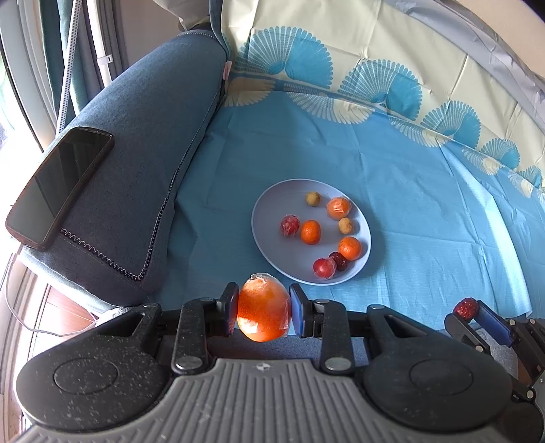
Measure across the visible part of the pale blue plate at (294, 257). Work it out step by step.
True span ≈ 19.8 cm
Edges: (257, 199), (364, 265)
Apparent span = √((364 − 257)² + (265 − 199)²) = 126 px
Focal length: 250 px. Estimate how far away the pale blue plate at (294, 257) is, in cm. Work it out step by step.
Depth = focal length × true span ÷ apparent span = 250 × 19.8 ÷ 126 = 39.3 cm
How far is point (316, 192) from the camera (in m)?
0.44
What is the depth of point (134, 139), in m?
0.29
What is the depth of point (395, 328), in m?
0.08
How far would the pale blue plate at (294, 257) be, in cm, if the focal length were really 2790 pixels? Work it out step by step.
Depth = focal length × true span ÷ apparent span = 2790 × 19.8 ÷ 126 = 438.4 cm
